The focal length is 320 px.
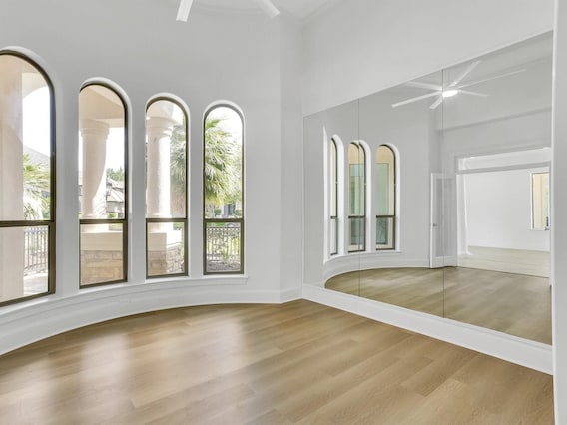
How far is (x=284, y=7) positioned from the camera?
438 cm

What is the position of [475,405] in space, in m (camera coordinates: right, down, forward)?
(1.25, 1.26, 2.16)

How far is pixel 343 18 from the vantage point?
166 inches

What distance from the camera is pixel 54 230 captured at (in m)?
3.33

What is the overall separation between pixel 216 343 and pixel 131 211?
194 cm

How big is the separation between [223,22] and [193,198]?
2.43 m

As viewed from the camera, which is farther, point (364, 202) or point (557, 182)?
point (364, 202)

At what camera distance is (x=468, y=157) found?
3.20 metres

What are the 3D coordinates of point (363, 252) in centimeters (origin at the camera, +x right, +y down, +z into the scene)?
(101, 51, 412)

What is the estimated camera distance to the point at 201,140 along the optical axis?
4335 mm

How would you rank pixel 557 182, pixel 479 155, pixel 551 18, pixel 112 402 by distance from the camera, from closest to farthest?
1. pixel 557 182
2. pixel 112 402
3. pixel 551 18
4. pixel 479 155

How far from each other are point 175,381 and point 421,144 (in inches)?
127

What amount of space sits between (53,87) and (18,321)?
2.38 metres

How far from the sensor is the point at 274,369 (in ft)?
8.47

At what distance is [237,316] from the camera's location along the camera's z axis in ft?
12.6

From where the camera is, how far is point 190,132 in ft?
14.0

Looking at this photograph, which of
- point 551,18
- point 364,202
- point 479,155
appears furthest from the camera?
point 364,202

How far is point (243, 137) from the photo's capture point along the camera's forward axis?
4.56 metres

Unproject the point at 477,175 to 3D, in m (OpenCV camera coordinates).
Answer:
(1.86, -0.36, 3.17)

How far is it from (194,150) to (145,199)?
91cm

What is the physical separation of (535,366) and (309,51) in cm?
439

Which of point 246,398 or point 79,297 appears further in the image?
point 79,297

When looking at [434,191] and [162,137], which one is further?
[162,137]
